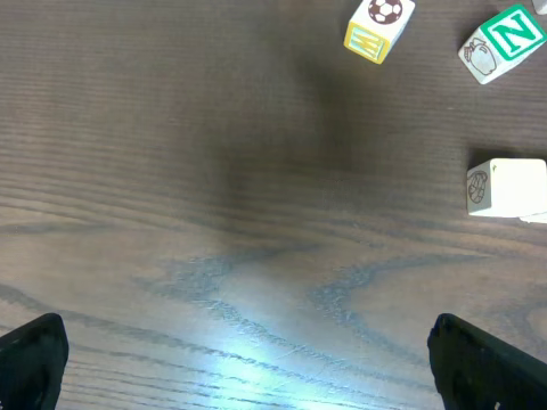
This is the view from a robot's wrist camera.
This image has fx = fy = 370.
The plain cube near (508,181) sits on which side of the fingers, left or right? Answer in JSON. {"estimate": "right"}
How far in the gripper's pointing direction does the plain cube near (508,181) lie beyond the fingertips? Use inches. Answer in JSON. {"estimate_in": 4.8}
